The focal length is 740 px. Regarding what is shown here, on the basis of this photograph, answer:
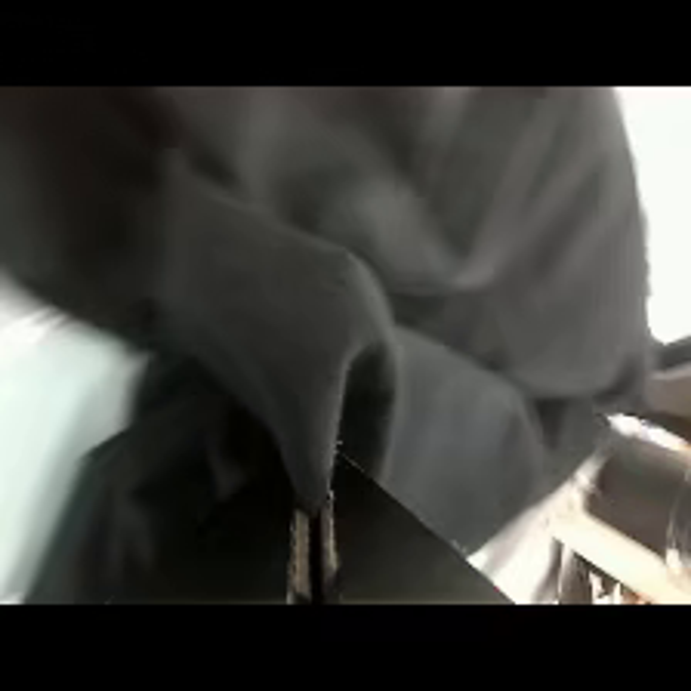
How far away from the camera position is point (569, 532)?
0.57 meters

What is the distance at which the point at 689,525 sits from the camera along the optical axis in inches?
21.69

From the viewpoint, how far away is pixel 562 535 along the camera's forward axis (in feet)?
1.87

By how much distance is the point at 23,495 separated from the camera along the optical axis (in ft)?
0.58

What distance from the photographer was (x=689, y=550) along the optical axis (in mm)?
534

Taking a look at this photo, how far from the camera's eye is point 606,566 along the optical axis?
54.1cm

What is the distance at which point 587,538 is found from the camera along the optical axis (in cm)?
55.9
